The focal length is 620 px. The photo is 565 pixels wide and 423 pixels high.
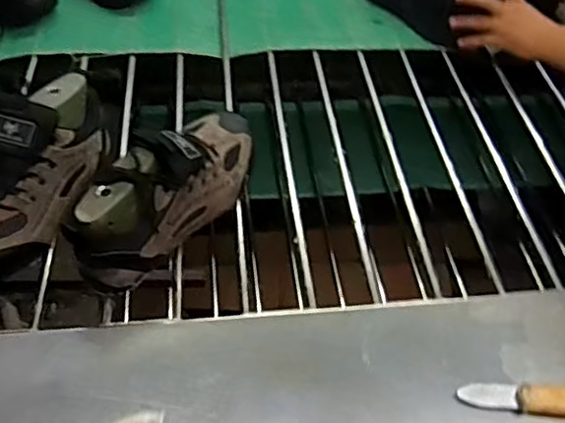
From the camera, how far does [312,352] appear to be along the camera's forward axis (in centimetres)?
59.1

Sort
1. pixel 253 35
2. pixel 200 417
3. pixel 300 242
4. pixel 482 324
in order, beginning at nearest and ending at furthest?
pixel 200 417
pixel 482 324
pixel 300 242
pixel 253 35

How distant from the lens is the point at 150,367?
563 millimetres

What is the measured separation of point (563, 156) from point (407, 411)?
2.952 ft

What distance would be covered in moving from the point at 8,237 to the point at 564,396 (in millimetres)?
550

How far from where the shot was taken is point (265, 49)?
96.1 centimetres

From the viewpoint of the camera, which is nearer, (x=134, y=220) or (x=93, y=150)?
(x=134, y=220)

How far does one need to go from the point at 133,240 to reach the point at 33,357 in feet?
0.457

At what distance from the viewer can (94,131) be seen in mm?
733

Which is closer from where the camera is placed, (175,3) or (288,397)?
(288,397)

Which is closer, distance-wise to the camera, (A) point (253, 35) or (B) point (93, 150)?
(B) point (93, 150)

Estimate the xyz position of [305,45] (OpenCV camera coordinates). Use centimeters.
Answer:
(3.6, -26.1, 96.8)

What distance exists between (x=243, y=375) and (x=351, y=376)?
0.099 meters

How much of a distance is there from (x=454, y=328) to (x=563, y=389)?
106mm

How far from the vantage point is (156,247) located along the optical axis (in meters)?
0.641

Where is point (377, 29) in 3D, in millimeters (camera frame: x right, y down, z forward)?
(155, -299, 1009)

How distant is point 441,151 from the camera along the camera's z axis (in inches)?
33.17

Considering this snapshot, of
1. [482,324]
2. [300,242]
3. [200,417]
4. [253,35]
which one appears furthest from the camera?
[253,35]

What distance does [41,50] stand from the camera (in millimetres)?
911

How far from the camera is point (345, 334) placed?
60.1 centimetres

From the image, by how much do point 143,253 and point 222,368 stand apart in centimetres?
14.4

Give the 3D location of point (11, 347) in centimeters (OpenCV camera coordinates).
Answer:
(-24.5, 12.3, 56.6)

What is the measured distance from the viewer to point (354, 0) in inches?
42.21
